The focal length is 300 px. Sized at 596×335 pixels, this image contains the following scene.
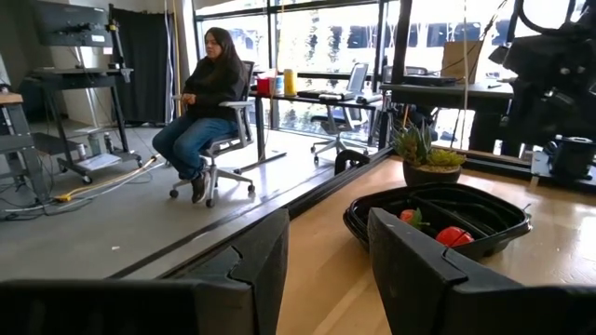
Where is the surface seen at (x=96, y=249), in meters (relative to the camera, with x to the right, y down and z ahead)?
(-1.229, 0.477, 1.793)

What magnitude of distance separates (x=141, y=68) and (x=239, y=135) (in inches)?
87.04

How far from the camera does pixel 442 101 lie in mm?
1020

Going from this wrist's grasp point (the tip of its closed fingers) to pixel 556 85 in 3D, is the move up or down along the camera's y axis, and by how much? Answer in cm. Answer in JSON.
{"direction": "up", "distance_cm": 12.2}

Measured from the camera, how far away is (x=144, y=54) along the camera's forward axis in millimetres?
3589

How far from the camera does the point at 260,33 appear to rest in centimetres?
369.4

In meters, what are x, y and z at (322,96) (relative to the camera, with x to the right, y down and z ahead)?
(0.163, -0.557, 2.258)

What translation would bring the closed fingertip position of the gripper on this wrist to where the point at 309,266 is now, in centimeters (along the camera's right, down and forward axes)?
(0.1, 10.0, 26.5)

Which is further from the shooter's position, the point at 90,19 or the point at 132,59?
the point at 132,59

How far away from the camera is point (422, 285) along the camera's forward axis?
0.07 m

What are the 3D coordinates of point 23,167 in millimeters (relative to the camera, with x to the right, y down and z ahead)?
(-2250, -29, 2419)

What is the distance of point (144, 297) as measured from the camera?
1.41 inches

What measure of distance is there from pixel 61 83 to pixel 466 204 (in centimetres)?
318.1

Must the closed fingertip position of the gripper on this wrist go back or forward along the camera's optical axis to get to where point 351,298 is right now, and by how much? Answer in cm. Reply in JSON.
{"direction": "forward", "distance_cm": 21.5}

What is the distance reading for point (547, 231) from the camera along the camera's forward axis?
1.493 feet

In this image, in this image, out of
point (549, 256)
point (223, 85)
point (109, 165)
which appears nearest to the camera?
point (549, 256)

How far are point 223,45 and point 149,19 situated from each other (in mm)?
2088

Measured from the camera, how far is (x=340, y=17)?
3.33 m

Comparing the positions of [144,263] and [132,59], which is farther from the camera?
[132,59]

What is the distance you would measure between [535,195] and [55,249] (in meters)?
2.32

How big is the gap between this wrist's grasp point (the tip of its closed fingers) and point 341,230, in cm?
35.4

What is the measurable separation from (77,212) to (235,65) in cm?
161.0

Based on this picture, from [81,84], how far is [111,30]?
0.53 meters

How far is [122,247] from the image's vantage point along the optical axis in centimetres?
182.3

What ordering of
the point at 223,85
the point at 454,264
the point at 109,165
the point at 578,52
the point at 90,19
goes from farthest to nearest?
the point at 109,165
the point at 90,19
the point at 223,85
the point at 578,52
the point at 454,264

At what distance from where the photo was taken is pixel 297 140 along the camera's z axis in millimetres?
3704

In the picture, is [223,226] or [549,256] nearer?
[549,256]
